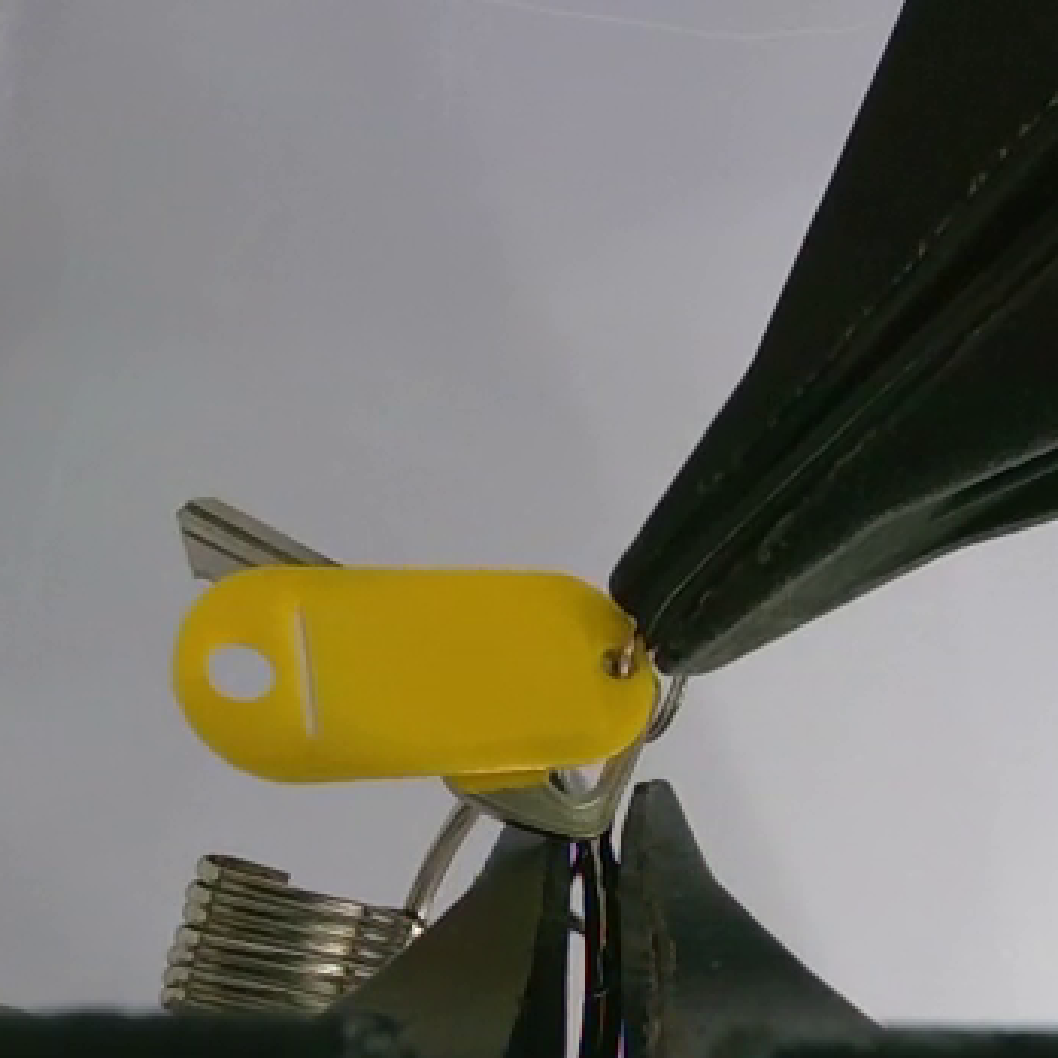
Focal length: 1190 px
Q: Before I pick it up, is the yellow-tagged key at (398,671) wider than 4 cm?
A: No.
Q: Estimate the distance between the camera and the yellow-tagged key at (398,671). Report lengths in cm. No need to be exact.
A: Roughly 12 cm.
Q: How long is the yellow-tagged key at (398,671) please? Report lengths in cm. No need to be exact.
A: Roughly 5 cm.
